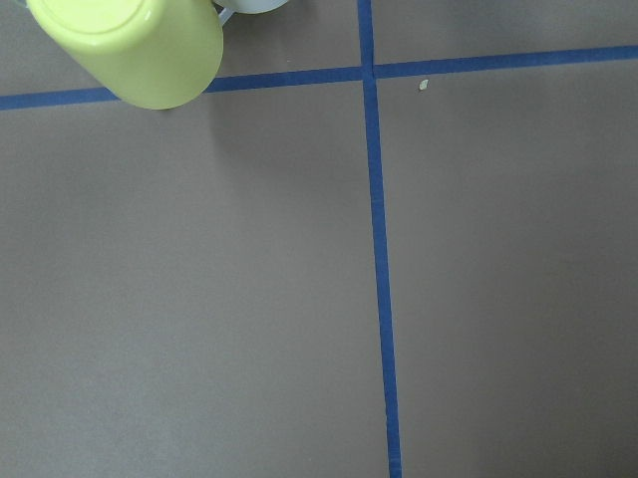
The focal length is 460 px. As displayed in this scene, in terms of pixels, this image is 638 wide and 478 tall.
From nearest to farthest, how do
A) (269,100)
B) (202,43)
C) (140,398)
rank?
(202,43)
(269,100)
(140,398)

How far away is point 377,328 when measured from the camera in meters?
0.36

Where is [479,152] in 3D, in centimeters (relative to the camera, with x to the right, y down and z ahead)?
(11.9, -6.6, 34.5)

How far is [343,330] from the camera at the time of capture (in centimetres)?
35.9

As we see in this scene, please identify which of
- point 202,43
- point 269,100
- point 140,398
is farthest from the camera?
point 140,398

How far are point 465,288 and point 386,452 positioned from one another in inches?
5.76

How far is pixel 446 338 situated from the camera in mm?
361

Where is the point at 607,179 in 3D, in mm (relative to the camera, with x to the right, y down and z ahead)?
(217, -47, 348)

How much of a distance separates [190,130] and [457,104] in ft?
0.65

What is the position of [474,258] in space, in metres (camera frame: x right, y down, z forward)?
(0.118, 0.013, 0.354)

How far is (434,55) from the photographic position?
0.34 m

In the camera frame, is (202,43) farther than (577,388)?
No

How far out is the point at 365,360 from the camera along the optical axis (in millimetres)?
362

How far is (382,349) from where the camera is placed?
361 mm

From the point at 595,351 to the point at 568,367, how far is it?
25mm

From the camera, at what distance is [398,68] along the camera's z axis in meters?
0.34

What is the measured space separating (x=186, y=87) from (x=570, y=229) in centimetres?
29.1

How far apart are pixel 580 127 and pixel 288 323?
264 millimetres

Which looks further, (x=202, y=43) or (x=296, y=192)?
(x=296, y=192)

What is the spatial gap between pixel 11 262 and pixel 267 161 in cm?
20.9

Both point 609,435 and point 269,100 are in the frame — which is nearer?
point 269,100

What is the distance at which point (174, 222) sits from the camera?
0.35 meters

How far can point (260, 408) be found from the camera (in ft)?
1.20
